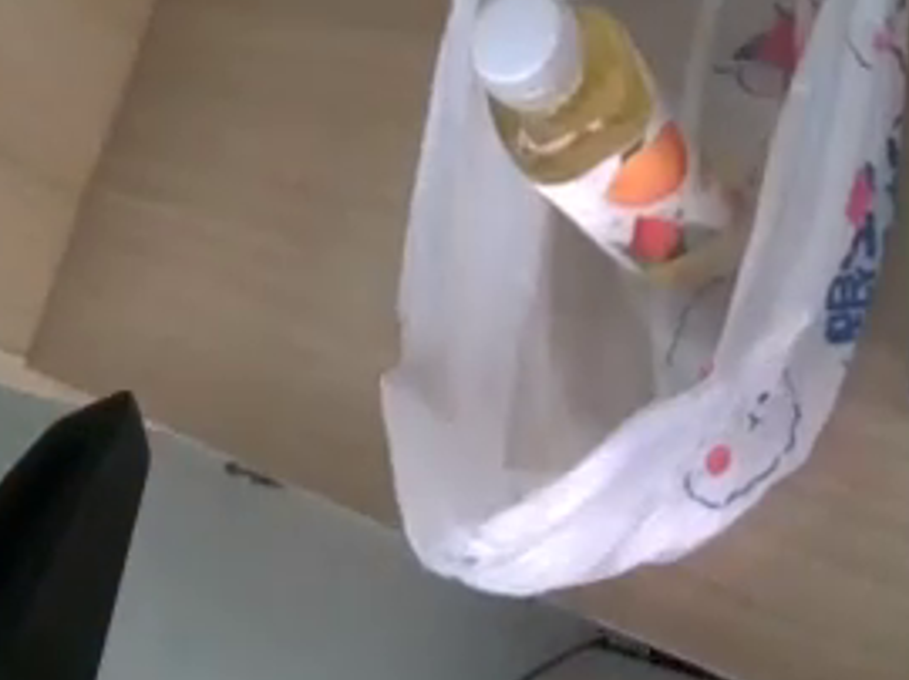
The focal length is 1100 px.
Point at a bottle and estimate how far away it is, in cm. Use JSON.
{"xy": [604, 153], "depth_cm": 42.2}
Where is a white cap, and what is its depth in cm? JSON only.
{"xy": [530, 52], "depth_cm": 38.3}
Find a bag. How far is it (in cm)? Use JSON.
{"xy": [536, 415], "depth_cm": 51.3}
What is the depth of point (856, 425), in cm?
46.7
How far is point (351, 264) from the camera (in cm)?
60.8
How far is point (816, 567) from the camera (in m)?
0.463
